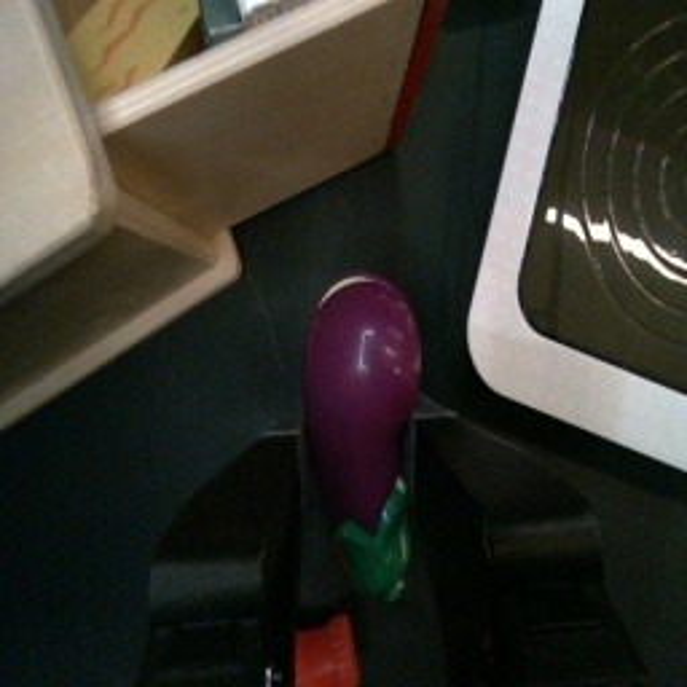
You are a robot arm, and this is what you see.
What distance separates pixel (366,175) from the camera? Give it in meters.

0.170 m

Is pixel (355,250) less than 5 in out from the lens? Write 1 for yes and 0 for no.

0

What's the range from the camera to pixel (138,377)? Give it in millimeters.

170 mm

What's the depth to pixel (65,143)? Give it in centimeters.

7.8 cm

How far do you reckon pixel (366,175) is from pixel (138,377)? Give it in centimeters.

11.1 cm

